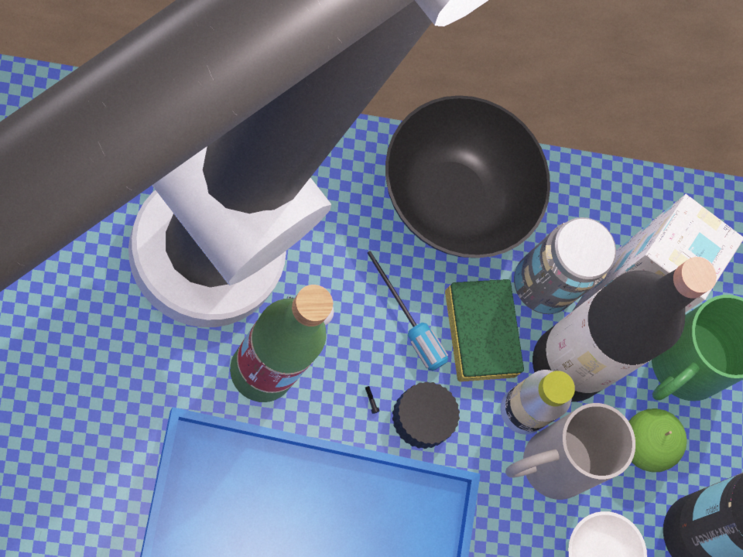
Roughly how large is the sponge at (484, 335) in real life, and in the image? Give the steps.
Real span ≈ 9.5 cm
Edges: (477, 280), (491, 379)
Span in pixels = sqrt((491 - 477)^2 + (379 - 280)^2) = 100 px
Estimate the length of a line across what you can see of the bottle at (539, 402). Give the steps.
Real span ≈ 4.5 cm
Edges: (524, 380), (552, 421)
Span in pixels = sqrt((552 - 524)^2 + (421 - 380)^2) = 50 px
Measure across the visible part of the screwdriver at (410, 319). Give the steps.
Real span ≈ 12.8 cm
Edges: (368, 251), (440, 366)
Span in pixels = sqrt((440 - 368)^2 + (366 - 251)^2) = 136 px
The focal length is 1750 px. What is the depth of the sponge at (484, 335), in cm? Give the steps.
Distance = focal length * real span / span in pixels = 1750 * 9.5 / 100 = 166.2 cm
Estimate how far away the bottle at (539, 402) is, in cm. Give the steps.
Distance = focal length * real span / span in pixels = 1750 * 4.5 / 50 = 157.5 cm
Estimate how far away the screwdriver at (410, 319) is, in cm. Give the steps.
Distance = focal length * real span / span in pixels = 1750 * 12.8 / 136 = 164.7 cm
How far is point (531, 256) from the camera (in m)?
1.638
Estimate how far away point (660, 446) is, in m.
1.616
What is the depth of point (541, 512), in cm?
162.7
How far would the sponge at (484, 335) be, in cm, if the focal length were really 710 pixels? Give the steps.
Distance = focal length * real span / span in pixels = 710 * 9.5 / 100 = 67.5 cm
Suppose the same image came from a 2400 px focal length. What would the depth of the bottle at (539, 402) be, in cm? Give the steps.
Distance = focal length * real span / span in pixels = 2400 * 4.5 / 50 = 216.0 cm
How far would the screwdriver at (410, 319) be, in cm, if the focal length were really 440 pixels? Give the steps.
Distance = focal length * real span / span in pixels = 440 * 12.8 / 136 = 41.4 cm
